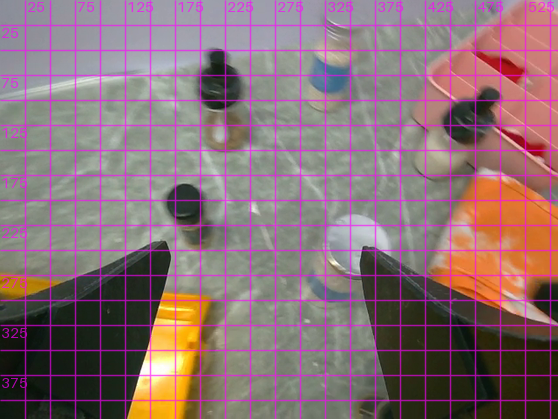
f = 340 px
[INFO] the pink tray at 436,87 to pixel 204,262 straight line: 39.3 cm
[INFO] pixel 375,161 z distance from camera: 51.0 cm
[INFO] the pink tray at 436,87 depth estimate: 46.9 cm
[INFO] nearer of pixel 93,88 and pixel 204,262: Pixel 204,262
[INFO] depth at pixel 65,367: 7.8 cm
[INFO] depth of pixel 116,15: 47.5 cm
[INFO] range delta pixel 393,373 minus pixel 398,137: -42.6 cm
